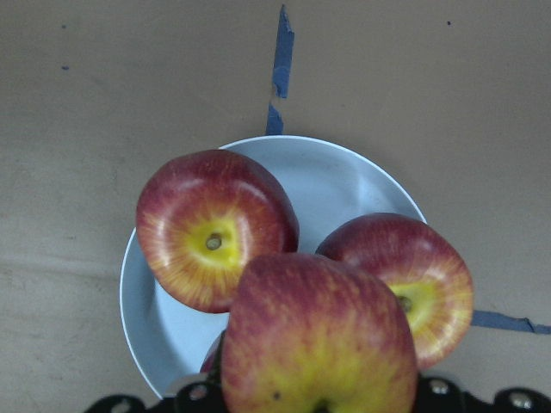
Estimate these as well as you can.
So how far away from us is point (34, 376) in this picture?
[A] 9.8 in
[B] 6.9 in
[A]
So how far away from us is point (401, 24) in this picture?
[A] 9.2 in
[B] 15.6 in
[A]
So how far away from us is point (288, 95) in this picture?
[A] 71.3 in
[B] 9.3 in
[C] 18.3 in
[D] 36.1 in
[B]
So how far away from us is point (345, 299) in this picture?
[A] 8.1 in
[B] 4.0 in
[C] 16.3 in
[B]
